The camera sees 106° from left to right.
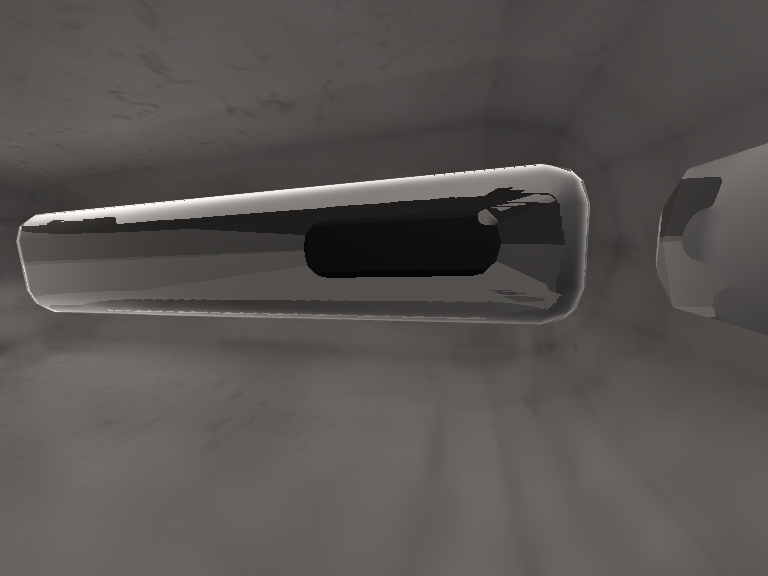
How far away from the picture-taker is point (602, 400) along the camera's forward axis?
1.155 ft

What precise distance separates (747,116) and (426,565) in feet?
1.497

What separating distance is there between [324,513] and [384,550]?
0.064m

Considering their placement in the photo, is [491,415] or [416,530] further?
[491,415]

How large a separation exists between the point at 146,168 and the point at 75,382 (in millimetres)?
463

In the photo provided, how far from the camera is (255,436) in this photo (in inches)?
14.80

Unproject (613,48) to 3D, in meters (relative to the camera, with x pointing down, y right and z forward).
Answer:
(-0.248, 0.238, 0.300)

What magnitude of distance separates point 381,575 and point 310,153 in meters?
0.600

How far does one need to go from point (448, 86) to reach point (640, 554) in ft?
1.677

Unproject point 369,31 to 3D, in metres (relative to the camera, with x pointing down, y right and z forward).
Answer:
(-0.268, -0.015, 0.303)

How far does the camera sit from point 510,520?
249mm

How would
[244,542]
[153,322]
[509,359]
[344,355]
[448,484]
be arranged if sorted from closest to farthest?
[244,542], [448,484], [509,359], [344,355], [153,322]

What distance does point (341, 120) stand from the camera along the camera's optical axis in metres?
0.474

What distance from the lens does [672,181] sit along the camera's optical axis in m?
0.346

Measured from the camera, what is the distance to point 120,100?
417 mm

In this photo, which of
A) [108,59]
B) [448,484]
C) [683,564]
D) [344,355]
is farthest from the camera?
[344,355]

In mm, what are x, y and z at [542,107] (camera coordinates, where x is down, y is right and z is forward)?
(-255, 224, 409)

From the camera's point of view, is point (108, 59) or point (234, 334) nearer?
point (108, 59)

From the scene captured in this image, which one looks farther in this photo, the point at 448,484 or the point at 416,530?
the point at 448,484

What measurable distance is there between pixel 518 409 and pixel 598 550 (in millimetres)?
191

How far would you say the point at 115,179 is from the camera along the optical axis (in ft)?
2.255

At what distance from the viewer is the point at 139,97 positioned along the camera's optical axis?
41.2 centimetres

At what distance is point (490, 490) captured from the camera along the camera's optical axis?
280 mm
